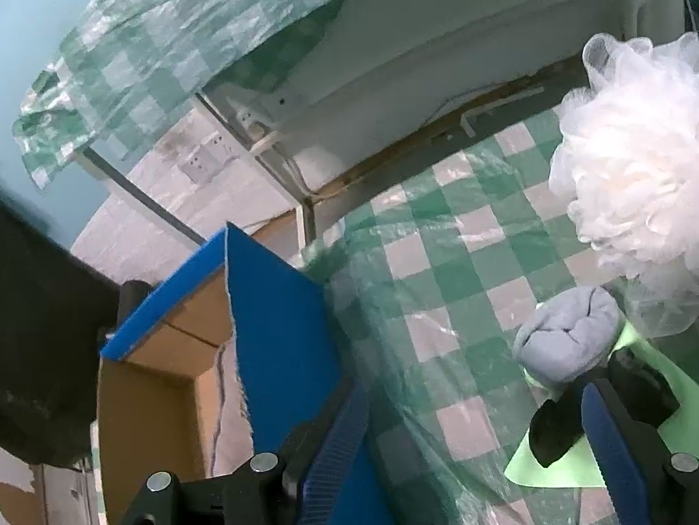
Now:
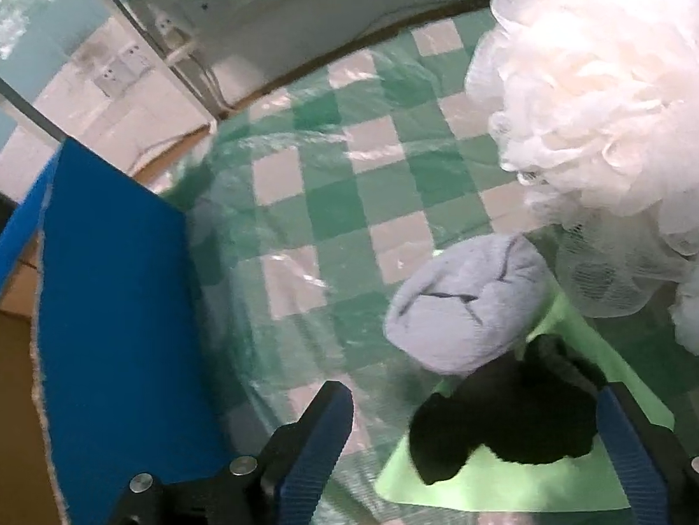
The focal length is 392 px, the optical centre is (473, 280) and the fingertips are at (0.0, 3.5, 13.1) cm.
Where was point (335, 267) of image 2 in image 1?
[463, 321]
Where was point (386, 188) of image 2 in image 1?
[494, 261]
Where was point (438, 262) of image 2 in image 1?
[543, 309]
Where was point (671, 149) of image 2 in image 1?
[686, 214]
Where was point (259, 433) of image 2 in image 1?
[412, 445]
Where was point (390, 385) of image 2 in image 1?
[512, 401]
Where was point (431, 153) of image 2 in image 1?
[525, 232]
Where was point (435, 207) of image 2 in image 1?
[533, 273]
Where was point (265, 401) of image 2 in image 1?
[416, 421]
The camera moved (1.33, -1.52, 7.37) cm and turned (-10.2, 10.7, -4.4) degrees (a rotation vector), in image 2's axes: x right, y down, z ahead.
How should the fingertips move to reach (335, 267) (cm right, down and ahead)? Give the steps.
Match in image 1: (463, 321)
Lens distortion: too large to triangulate
Depth ≈ 18.8 cm
Right of the camera ≈ -6.9 cm
Down from the camera ≈ -0.6 cm
From the fingertips = (right, down, depth) - fingertips = (-6.9, -0.6, 18.8) - (0.0, 3.5, 13.1) = (-6.9, -4.1, 5.7) cm
Between the fingers? no
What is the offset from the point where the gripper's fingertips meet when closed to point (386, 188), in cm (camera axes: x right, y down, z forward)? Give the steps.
Match in image 1: (494, 261)
Lens distortion: too large to triangulate
Depth ≈ 20.4 cm
Right of the camera ≈ -4.7 cm
Down from the camera ≈ -5.0 cm
From the fingertips = (right, down, depth) - fingertips = (-4.7, -5.0, 20.4) - (0.0, 3.5, 13.1) = (-4.7, -8.5, 7.3) cm
Between the fingers? no
